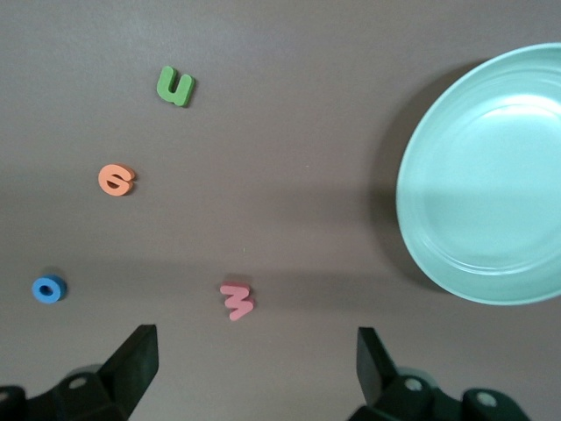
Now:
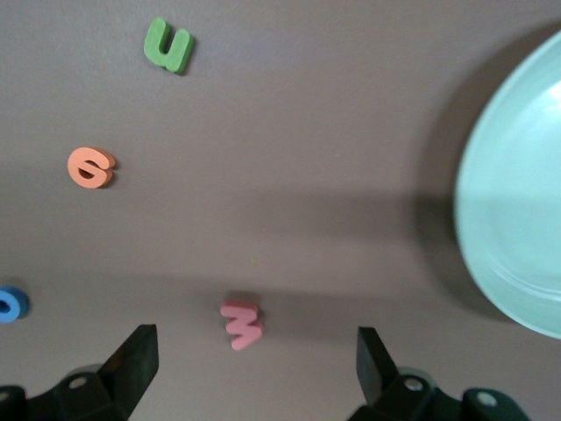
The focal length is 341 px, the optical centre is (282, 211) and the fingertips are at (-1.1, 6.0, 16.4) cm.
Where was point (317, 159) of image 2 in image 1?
[292, 168]
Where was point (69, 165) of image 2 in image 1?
[100, 178]
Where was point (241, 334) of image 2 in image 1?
[237, 307]
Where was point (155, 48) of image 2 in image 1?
[165, 88]
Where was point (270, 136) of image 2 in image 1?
[255, 152]
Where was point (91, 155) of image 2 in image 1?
[117, 170]
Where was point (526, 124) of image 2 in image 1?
[450, 138]
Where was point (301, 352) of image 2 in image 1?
[284, 320]
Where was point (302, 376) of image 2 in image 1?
[287, 340]
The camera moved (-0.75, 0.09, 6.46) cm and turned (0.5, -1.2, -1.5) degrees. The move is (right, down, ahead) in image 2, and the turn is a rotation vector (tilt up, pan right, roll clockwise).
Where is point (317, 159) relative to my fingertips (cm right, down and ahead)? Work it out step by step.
Match in image 1: (292, 168)
Lens distortion: small
Corrected for the turn = (292, 168) rotated by (-0.5, 1.2, 1.5) degrees = (300, 171)
Parallax in x = 300 - 317 = -17 px
Pixels from centre = 300 - 282 = 18 px
Depth = (focal length * move right - pixels from centre * move ahead) / parallax = (341 * (-0.75) - 18 * 6.46) / (-17) = (-255.75 - 116.28) / (-17) = -372.03 / (-17) = 21.9 cm
Right of the camera = (x - centre x) * depth / focal length = (317 - 282) * 21.9 / 341 = 2.2 cm
Down from the camera = (y - centre y) * depth / focal length = (159 - 211) * 21.9 / 341 = -3.3 cm
Offset = (right, down, depth) - fingertips = (2.2, -3.3, 21.9) - (-1.1, 6.0, 16.4) = (3.3, -9.3, 5.5) cm
Would closing now pinch that exact spot? no
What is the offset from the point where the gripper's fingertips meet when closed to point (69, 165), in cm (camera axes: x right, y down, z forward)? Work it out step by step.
Match in image 1: (100, 178)
Lens distortion: small
Corrected for the turn = (100, 178) rotated by (-0.5, 1.2, 1.5) degrees = (110, 177)
Parallax in x = 110 - 69 = 41 px
Pixels from centre = 110 - 282 = -172 px
Depth = (focal length * move right - pixels from centre * move ahead) / parallax = (341 * (-0.75) - (-172) * 6.46) / 41 = (-255.75 - (-1111.12)) / 41 = 855.37 / 41 = 20.9 cm
Right of the camera: about -13.3 cm
Down from the camera: about -2.9 cm
Offset = (right, down, depth) - fingertips = (-13.3, -2.9, 20.9) - (-1.1, 6.0, 16.4) = (-12.2, -8.9, 4.5) cm
Would closing now pinch that exact spot? no
